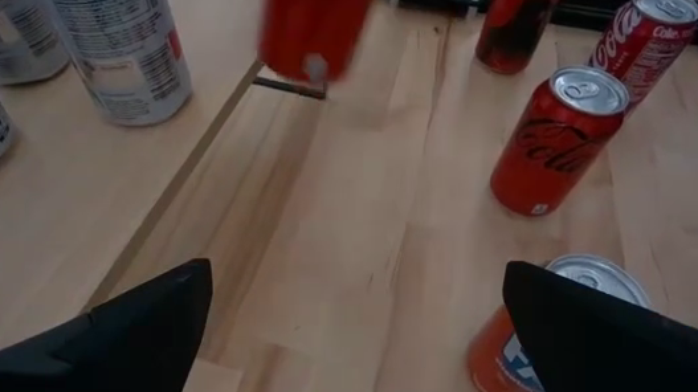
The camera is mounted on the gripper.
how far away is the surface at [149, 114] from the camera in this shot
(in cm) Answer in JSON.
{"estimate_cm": 23.2}
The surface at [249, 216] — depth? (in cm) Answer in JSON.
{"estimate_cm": 38.4}
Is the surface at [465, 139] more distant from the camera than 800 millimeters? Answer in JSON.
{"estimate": false}
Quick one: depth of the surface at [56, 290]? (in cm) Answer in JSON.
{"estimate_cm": 17.9}
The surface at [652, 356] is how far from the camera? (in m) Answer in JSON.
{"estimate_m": 0.067}
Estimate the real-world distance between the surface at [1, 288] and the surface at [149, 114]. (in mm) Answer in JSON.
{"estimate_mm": 110}
